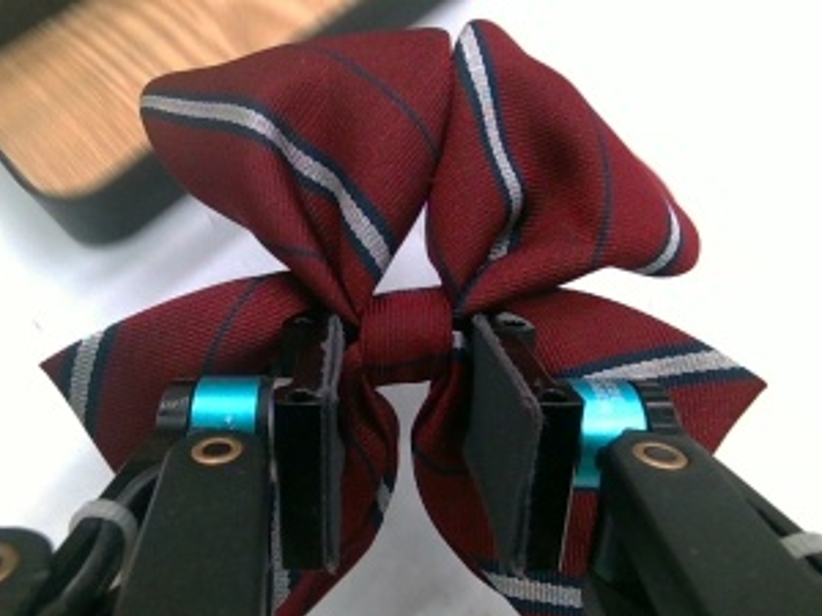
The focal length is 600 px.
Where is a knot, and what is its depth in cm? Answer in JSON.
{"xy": [406, 335], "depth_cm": 9.2}
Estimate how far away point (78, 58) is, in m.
0.206
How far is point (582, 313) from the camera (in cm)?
9.3
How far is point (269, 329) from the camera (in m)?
0.088
